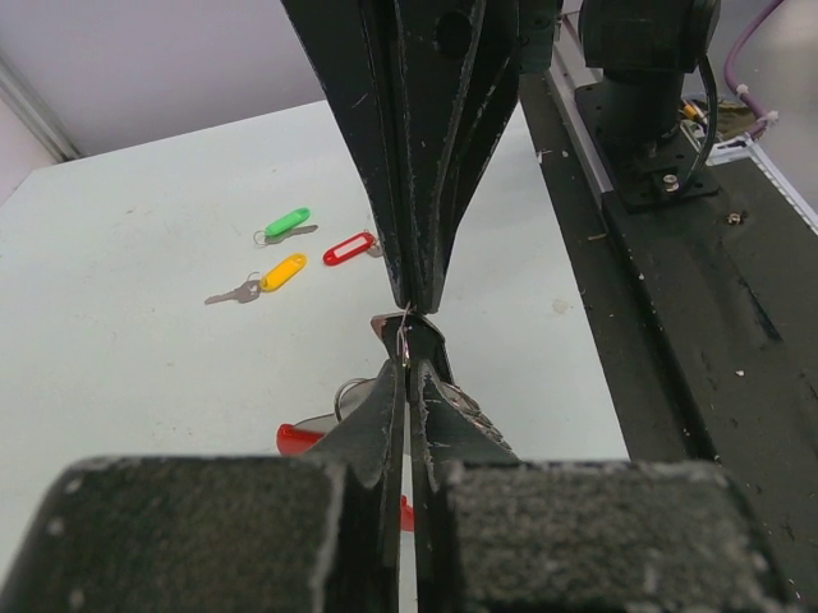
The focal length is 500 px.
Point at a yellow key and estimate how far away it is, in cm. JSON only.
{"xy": [288, 268], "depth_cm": 44.2}
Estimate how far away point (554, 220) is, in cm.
41.1
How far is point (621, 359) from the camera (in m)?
0.32
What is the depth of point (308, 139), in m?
0.60
